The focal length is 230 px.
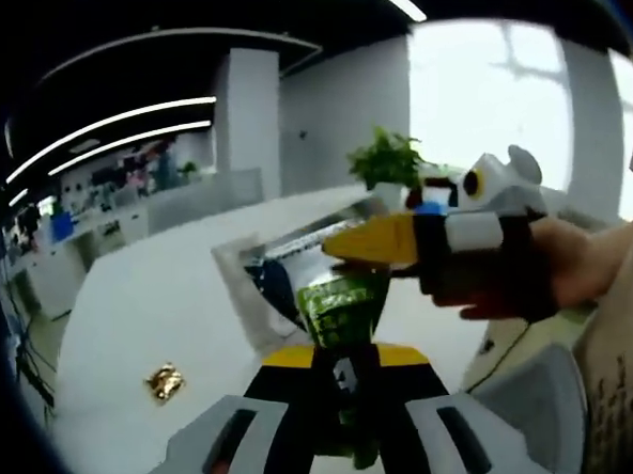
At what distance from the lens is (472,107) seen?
1.48m

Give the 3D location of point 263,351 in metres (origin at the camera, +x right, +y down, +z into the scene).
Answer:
(-0.077, 0.158, 0.282)

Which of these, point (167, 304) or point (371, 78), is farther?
point (371, 78)

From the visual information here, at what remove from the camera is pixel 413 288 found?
43.6 cm

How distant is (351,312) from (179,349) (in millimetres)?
361

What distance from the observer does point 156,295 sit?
1.478 feet

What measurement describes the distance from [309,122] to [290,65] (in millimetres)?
1148

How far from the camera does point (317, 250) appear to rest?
0.482ft

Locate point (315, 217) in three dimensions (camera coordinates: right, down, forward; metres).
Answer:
(-0.002, -0.081, 0.935)

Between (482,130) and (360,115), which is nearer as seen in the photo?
(482,130)

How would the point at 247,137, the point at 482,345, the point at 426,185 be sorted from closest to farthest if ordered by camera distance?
the point at 482,345 < the point at 426,185 < the point at 247,137

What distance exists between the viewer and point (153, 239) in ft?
2.73

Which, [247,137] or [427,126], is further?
[247,137]

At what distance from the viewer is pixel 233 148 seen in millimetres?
2440

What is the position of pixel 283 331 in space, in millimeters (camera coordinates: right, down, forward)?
(-38, 105, 238)

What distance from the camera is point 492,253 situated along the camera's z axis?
106 millimetres

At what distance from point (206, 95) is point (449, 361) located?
523.9 centimetres

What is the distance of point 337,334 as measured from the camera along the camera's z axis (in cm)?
9.7

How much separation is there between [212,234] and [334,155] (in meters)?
2.31

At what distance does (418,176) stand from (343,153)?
194.1cm

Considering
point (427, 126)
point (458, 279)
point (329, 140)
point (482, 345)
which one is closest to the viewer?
point (458, 279)

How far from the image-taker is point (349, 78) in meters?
2.29

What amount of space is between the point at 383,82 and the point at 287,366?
2.73m
